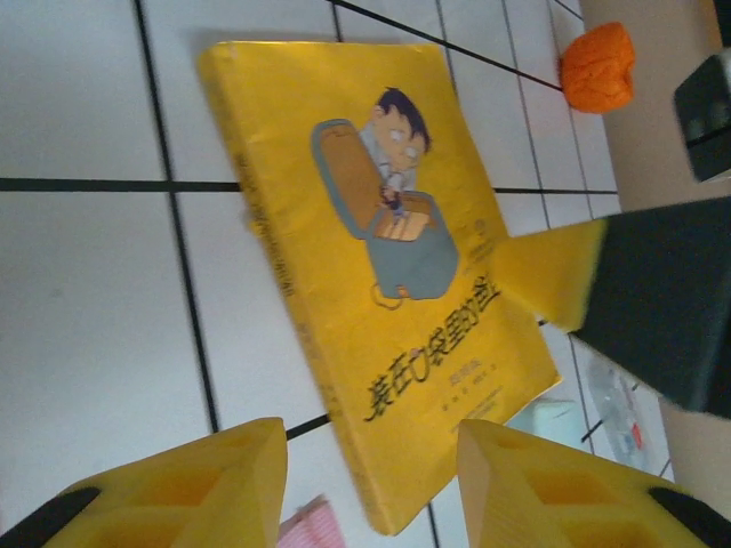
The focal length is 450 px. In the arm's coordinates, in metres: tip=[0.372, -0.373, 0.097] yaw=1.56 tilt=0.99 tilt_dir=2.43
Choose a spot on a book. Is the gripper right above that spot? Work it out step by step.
Book: pixel (377, 240)
Spot straight below the gripper: (193, 417)
Error right in the picture ≈ 0.072 m
Error up in the picture ≈ 0.076 m
Picture right, in the arm's axes = (cos(yaw), sin(yaw)) = (cos(1.56), sin(1.56)) = (0.011, 1.000)
Picture up, in the arm's axes = (-sin(yaw), cos(yaw)) = (-1.000, 0.011)
Move = error right × picture right + error up × picture up = 0.072 × (0.011, 1.000) + 0.076 × (-1.000, 0.011) = (-0.075, 0.073) m
Goal = tip + move = (0.372, -0.373) + (-0.075, 0.073) = (0.297, -0.300) m
Distance to move = √((-0.075)² + 0.073²) = 0.105 m
Lined up (within 0.02 m)? 0.105 ≥ 0.02, so no
